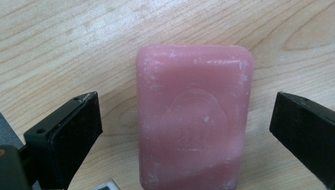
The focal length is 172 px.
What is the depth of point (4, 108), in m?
0.11
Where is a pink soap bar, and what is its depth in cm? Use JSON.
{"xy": [193, 119], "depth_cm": 7.7}
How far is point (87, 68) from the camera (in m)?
0.10
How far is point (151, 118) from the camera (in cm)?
7.8
